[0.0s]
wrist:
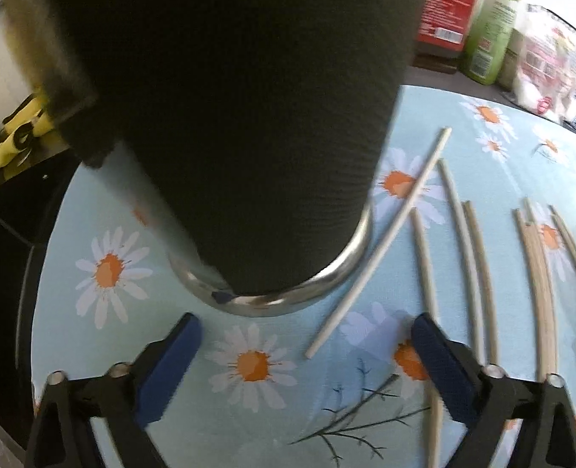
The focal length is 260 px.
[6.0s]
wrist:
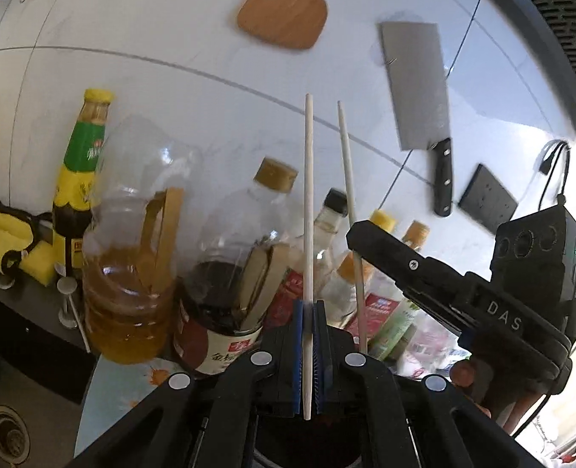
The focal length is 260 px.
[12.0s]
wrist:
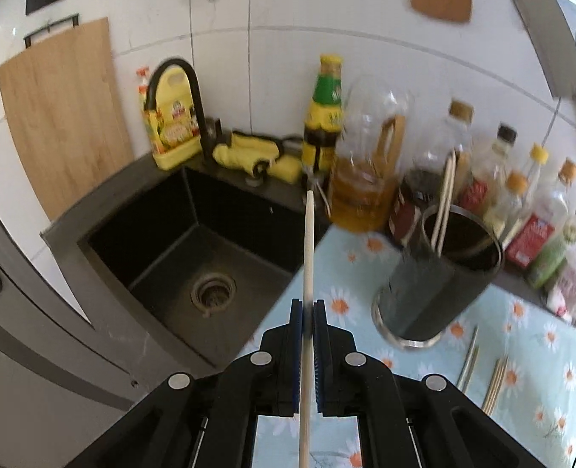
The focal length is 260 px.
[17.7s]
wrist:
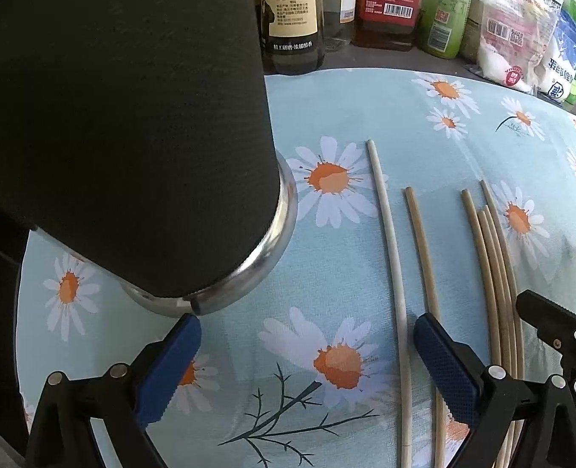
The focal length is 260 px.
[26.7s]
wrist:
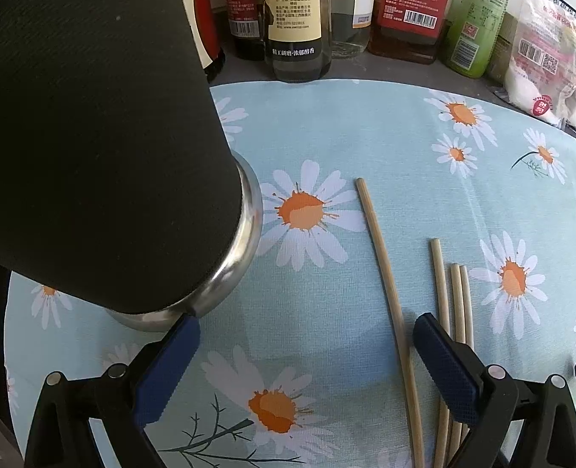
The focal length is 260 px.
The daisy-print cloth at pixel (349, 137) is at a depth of 155 mm.
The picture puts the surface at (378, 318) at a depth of 111 mm.
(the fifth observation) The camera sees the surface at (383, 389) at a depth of 97 mm.
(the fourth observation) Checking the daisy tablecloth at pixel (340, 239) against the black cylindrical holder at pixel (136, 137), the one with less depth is the black cylindrical holder.
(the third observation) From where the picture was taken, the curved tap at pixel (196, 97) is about 470 mm away.
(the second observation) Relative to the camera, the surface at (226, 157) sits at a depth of 298 mm.
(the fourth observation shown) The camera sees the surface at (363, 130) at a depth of 161 mm.
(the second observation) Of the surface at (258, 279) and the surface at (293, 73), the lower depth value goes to the surface at (258, 279).
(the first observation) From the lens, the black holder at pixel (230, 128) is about 42 mm away.
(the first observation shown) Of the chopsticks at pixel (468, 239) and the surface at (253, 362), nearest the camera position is the surface at (253, 362).
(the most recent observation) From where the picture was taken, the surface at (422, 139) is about 153 mm away.
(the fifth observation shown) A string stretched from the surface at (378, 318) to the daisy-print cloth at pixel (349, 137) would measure 110 mm.
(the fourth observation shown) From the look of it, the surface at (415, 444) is 82 mm from the camera.
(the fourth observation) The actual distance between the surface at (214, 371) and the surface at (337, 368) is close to 56 mm.
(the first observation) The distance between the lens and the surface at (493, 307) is 106 mm.
